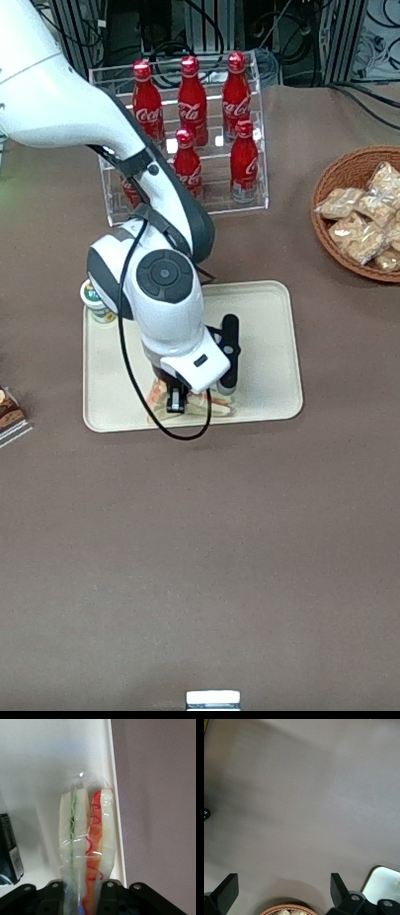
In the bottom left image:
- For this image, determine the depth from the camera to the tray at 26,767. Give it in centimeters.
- 17.1 cm.
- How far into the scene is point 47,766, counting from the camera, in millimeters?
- 173 mm.
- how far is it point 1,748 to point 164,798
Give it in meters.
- 0.192 m.
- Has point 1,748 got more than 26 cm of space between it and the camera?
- No.
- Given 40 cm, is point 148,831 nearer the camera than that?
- Yes.
